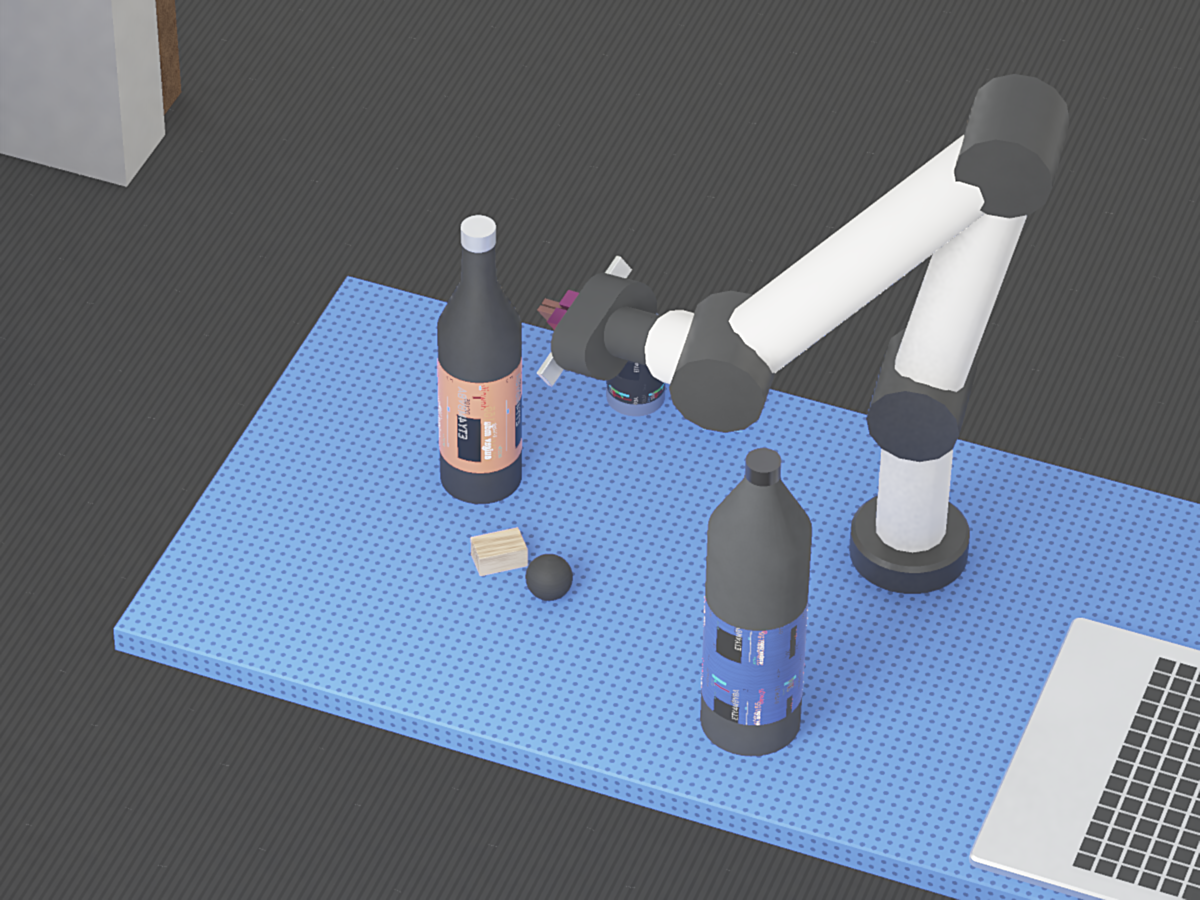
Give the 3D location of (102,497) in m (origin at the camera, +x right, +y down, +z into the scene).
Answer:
(-0.606, 0.058, 5.271)

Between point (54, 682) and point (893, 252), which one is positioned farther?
point (54, 682)

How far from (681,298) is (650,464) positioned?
1558mm

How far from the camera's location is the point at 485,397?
3.876m

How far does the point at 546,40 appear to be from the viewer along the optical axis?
5940mm

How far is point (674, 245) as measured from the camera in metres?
5.627

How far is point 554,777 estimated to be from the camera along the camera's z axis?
375.6cm

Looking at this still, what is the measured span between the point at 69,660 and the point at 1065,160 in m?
1.556

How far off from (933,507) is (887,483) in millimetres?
47

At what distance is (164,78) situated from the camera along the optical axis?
577.3 centimetres

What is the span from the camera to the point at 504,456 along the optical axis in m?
3.935

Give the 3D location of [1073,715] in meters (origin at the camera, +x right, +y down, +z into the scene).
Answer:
(0.412, 0.231, 3.765)

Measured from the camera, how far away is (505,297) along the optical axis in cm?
384.4

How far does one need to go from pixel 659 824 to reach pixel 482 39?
1.457 metres

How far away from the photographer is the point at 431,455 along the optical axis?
4.014 metres

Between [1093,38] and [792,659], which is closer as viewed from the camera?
[792,659]

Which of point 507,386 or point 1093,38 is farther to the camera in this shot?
point 1093,38
